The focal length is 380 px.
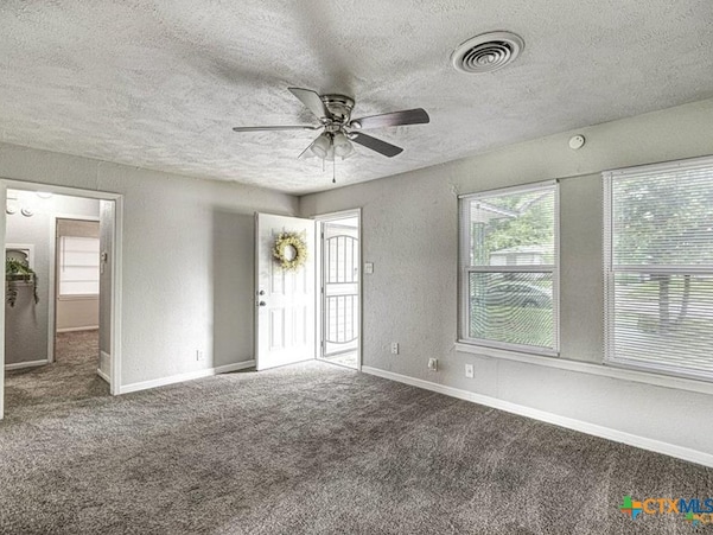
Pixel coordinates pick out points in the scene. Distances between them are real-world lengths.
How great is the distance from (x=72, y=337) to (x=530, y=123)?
27.3ft

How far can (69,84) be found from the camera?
230cm

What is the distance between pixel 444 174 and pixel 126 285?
3.52 meters

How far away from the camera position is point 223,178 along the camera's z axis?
4628 mm

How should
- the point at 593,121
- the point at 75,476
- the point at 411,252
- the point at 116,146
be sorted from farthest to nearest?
the point at 411,252, the point at 116,146, the point at 593,121, the point at 75,476

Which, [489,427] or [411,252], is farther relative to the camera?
[411,252]

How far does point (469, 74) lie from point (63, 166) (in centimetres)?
373

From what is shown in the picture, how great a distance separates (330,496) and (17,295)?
5.41 m

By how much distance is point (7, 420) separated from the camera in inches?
128

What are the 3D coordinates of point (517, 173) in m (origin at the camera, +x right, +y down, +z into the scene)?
(1.45, -0.84, 3.44)

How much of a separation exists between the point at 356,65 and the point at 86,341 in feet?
23.8

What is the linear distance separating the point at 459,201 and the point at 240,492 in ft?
10.2

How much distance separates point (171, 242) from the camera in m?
4.34

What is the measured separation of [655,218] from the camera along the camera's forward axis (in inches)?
107

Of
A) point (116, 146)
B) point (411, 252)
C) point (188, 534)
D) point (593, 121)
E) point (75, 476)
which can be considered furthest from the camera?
point (411, 252)

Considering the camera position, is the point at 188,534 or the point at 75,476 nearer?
the point at 188,534

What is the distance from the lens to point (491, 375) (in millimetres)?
3592

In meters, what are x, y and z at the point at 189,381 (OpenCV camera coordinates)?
(-1.93, 1.32, 4.39)

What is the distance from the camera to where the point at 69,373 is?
4.77 m

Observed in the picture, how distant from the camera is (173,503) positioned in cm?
210

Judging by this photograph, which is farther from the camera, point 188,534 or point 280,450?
point 280,450

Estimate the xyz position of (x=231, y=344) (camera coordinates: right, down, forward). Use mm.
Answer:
(-1607, 994, 4905)

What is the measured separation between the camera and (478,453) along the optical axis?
8.76 feet
